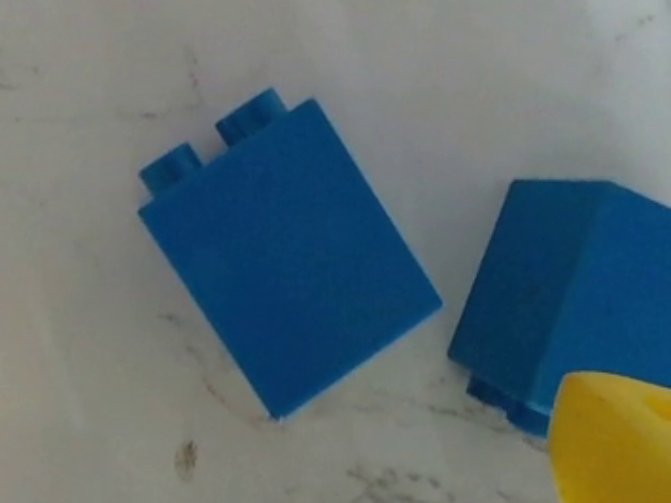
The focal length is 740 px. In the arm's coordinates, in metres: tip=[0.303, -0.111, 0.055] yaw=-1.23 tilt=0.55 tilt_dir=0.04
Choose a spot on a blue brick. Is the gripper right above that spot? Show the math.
Blue brick: at (288, 246)
Where the gripper would land: (237, 374)
Gap right in the picture ≈ 0.007 m
Gap up in the picture ≈ 0.019 m
Picture right, in the arm's axes = (cos(yaw), sin(yaw)) = (cos(-1.23), sin(-1.23)) = (0.334, -0.942)
Picture up, in the arm's axes = (-sin(yaw), cos(yaw)) = (0.942, 0.334)
Move = gap right * picture right + gap up * picture up = 0.007 * (0.334, -0.942) + 0.019 * (0.942, 0.334) = (0.020, 0.000) m
Target = tip + move = (0.303, -0.111) + (0.020, 0.000) = (0.323, -0.111) m
Length of the move = sqrt(0.020^2 + 0.000^2) = 0.02000 m
Lined up (within 0.02 m)? 0.02000 >= 0.02, so no
